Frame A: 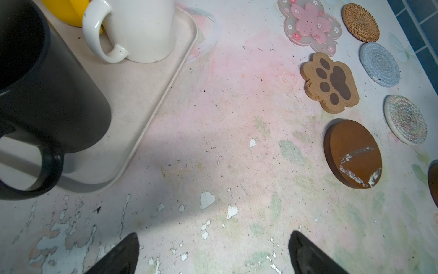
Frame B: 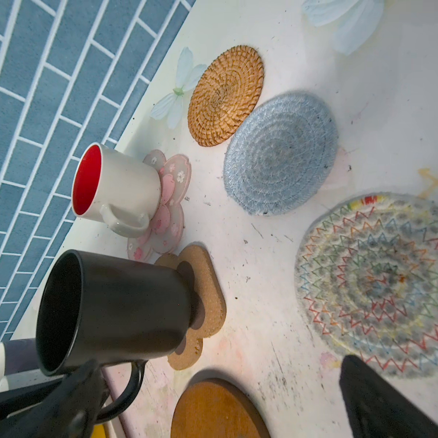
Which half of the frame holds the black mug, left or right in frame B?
left
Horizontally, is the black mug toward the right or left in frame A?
left
